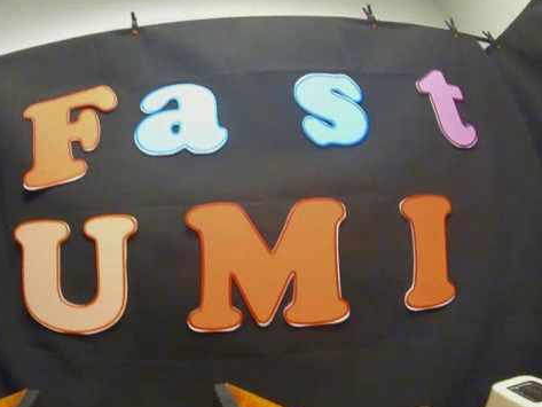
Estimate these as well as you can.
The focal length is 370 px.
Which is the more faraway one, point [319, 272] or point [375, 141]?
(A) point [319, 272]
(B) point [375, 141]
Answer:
(B)
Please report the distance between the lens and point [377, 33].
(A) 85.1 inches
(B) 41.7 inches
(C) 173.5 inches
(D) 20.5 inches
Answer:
(B)
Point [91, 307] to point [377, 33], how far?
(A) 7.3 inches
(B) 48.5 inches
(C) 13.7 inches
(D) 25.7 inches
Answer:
(B)
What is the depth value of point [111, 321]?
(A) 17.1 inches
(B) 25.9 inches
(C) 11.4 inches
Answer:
(B)
